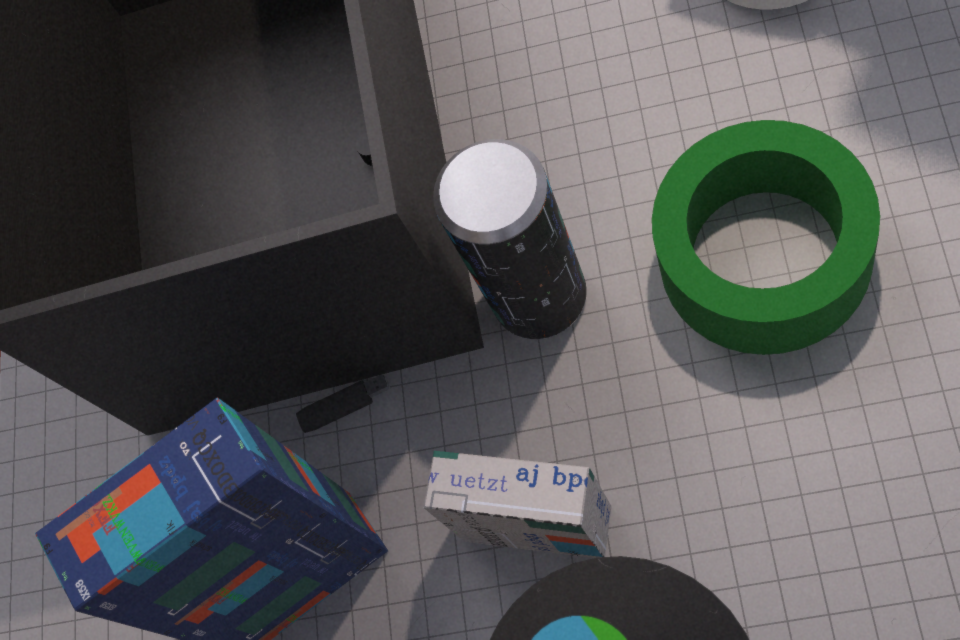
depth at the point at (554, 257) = 59 cm
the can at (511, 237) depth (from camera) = 55 cm
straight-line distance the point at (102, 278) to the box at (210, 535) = 23 cm
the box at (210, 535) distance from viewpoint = 51 cm
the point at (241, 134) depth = 76 cm
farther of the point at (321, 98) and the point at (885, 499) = the point at (321, 98)
